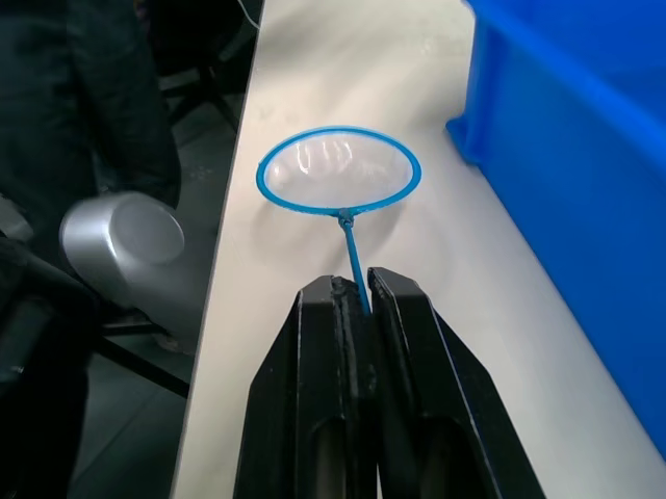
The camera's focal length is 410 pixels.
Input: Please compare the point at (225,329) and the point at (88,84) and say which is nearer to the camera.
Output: The point at (225,329).
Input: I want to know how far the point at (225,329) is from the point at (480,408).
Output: 140mm.
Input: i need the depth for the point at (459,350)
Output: 67mm.
